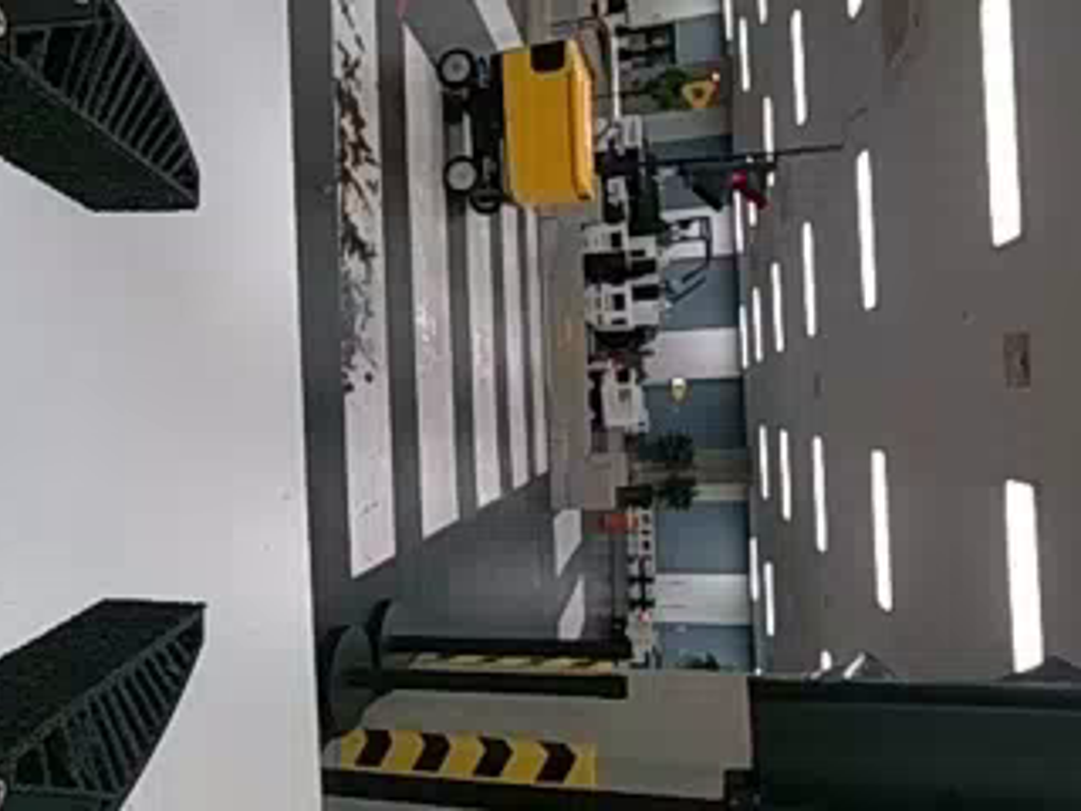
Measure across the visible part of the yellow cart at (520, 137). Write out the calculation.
Actual size ≈ 71.2 cm
Endpoints: (513, 52), (526, 204)
Apparent size = √((526 − 513)² + (204 − 52)²) = 153 px
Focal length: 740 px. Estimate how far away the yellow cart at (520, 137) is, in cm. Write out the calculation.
Distance = focal length × actual size / apparent size = 740 × 71.2 / 153 = 344.4 cm
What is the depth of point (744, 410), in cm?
1255.1
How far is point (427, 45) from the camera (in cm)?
347.3
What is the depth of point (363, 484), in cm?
255.7
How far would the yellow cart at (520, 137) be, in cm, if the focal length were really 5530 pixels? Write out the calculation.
Distance = focal length × actual size / apparent size = 5530 × 71.2 / 153 = 2573.4 cm
